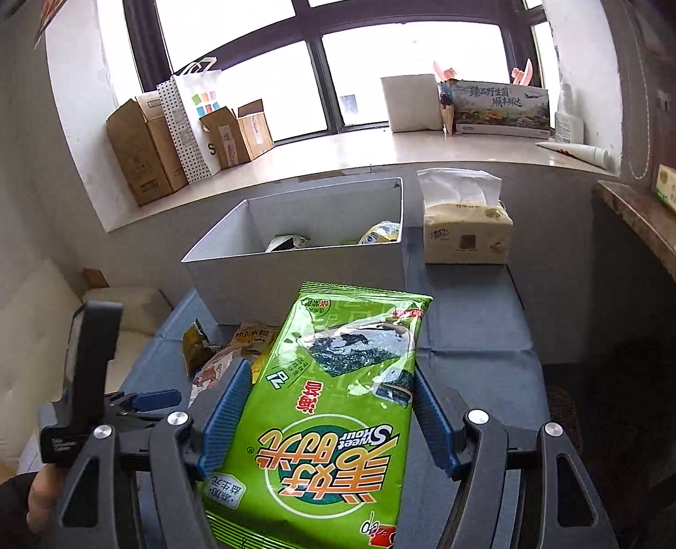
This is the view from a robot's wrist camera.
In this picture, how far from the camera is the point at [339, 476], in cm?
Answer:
7.2 cm, roughly.
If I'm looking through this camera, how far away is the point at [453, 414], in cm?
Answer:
Roughly 7.4 cm from the viewpoint.
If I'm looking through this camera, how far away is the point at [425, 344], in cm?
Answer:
Roughly 30.0 cm from the viewpoint.
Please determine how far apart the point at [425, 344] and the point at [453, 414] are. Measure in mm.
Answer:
Looks like 237 mm.
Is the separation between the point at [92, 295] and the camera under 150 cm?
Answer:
Yes.
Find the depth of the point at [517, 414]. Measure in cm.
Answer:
It's 20.2 cm away.
